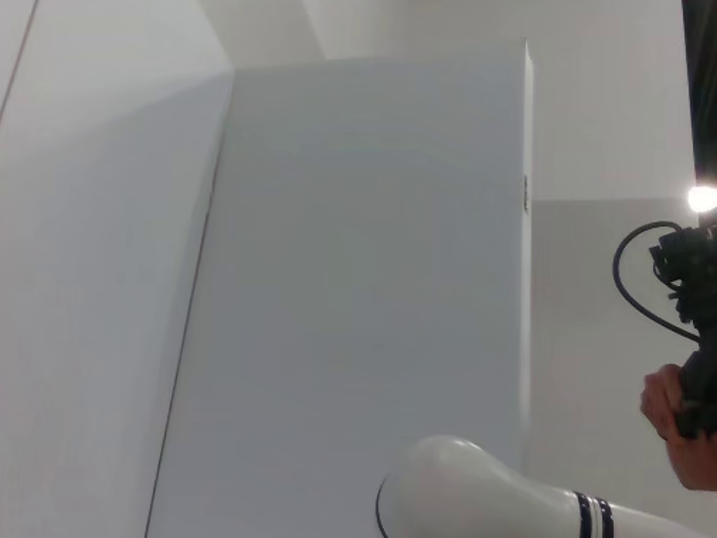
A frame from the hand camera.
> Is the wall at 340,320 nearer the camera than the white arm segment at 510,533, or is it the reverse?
white arm segment
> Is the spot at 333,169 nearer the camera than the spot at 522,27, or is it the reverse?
spot at 333,169
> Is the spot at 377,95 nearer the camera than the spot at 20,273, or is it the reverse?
spot at 20,273
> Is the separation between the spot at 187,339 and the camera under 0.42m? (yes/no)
No.
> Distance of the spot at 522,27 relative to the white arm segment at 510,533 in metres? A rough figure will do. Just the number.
2.07
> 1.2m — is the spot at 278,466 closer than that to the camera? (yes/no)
Yes.
